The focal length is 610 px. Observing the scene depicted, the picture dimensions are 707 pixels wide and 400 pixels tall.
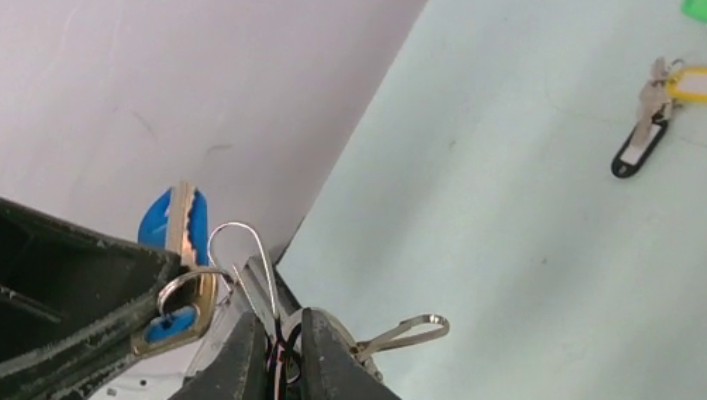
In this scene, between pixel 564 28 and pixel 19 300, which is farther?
pixel 564 28

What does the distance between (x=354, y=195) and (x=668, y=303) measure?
37.1 cm

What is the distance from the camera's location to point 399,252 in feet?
1.966

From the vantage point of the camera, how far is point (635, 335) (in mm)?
394

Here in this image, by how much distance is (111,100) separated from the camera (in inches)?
26.68

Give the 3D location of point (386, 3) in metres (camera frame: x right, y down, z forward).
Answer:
(0.038, -0.240, 0.778)

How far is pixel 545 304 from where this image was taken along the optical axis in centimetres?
45.3

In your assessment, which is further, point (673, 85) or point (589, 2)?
point (589, 2)

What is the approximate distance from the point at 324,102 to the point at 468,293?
14.59 inches

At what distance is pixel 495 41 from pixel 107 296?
1.748 feet

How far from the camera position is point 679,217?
0.404 m

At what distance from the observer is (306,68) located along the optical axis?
76.4 cm

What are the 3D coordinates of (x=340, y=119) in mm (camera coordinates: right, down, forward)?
(-20, -105, 811)

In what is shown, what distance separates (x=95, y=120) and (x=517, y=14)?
460 millimetres

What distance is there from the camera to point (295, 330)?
124mm

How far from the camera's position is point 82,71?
0.652 metres

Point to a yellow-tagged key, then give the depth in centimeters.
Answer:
[704,85], 42.2 centimeters

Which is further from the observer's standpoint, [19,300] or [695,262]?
[695,262]

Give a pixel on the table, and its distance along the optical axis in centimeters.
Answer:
[603,335], 41.0 centimeters
